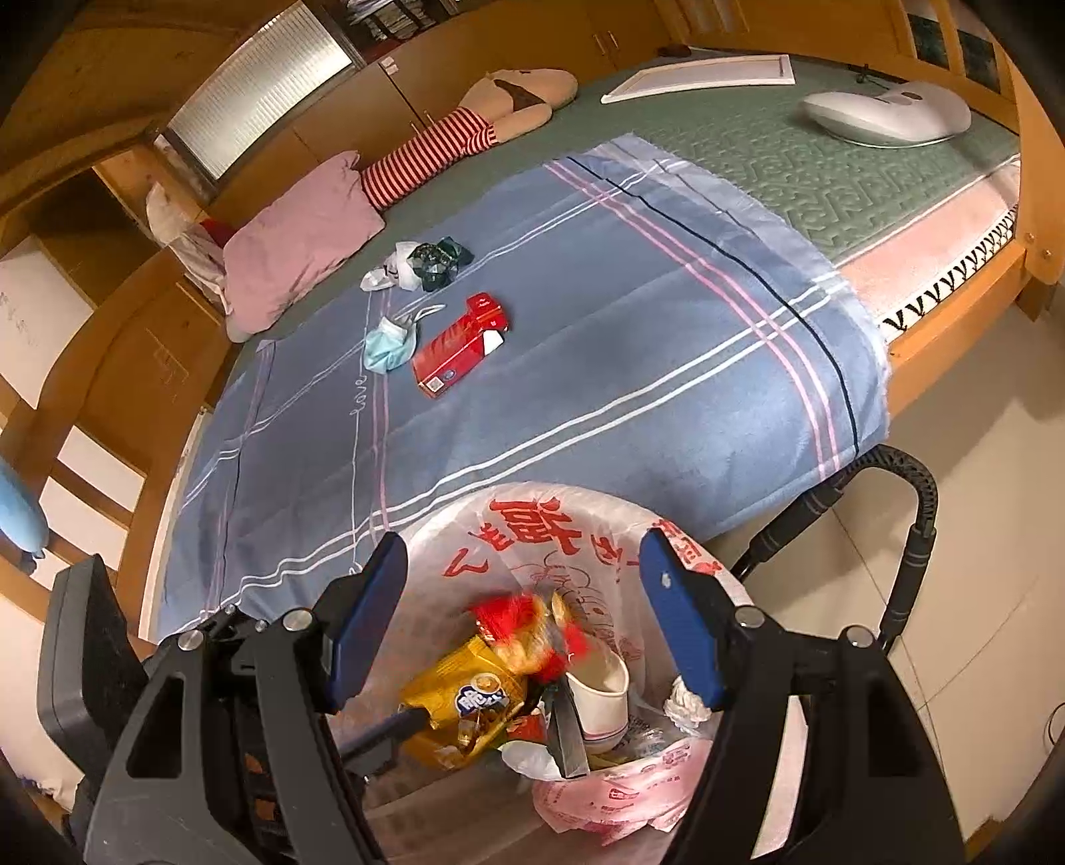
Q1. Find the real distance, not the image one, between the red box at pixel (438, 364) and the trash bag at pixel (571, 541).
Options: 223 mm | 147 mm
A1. 223 mm

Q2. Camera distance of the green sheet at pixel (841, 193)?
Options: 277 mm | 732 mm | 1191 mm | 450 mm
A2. 277 mm

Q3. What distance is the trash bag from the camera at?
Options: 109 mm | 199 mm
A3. 199 mm

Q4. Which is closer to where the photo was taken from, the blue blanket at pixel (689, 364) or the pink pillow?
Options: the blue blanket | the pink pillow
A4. the blue blanket

